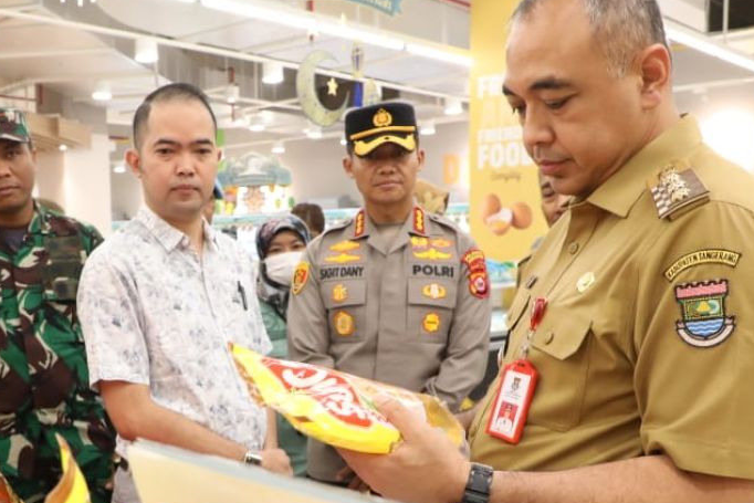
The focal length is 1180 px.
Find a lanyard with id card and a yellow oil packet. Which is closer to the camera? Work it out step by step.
Lanyard with id card: pixel (516, 387), depth ≈ 147.4 cm
Yellow oil packet: pixel (336, 402), depth ≈ 119.7 cm
Compare the depths: 119.7 < 147.4
Closer to the camera: yellow oil packet
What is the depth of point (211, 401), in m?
2.133
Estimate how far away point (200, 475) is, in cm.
83.6
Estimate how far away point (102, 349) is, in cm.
202.6
